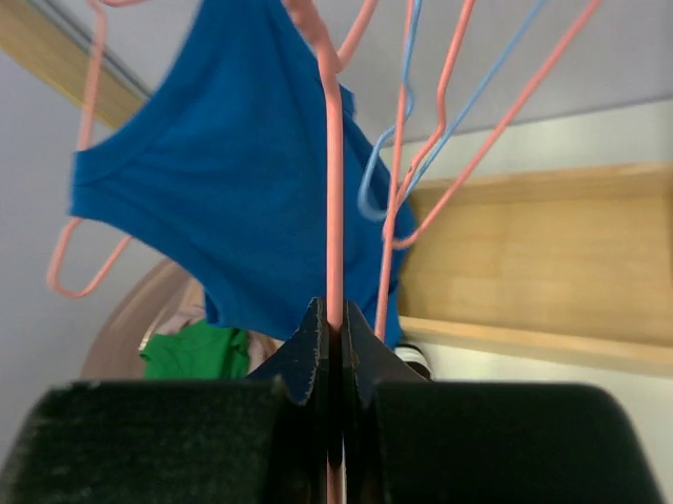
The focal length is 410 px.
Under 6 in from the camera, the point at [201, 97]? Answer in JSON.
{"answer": false}

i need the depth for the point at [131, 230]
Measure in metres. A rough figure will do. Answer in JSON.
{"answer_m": 0.34}

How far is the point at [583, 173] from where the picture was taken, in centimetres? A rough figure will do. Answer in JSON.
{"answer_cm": 51}

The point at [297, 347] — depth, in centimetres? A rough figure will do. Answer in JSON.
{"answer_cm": 10}

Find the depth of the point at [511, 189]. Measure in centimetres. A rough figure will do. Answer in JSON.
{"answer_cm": 57}

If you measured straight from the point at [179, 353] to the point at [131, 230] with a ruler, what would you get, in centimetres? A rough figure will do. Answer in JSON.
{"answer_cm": 36}

